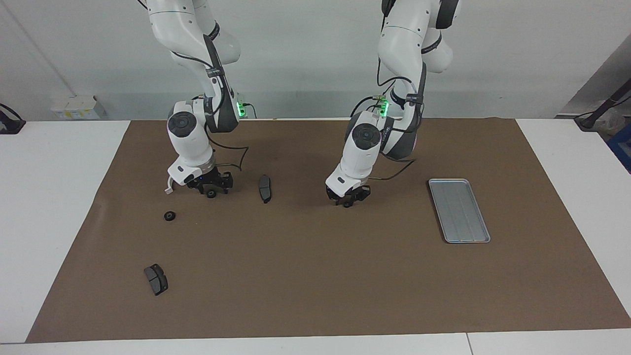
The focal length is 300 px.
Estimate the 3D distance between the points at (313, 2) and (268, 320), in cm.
140.7
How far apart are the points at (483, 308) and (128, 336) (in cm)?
93.9
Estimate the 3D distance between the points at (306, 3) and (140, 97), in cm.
117.7
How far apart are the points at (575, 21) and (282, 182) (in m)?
1.81
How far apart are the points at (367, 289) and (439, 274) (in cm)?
22.1
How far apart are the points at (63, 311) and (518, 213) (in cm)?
137.7
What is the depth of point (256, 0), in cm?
145.5
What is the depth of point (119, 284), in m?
0.84
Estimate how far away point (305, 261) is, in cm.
89.4
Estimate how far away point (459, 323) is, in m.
0.80
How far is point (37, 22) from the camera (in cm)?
148.1
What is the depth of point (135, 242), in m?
0.92
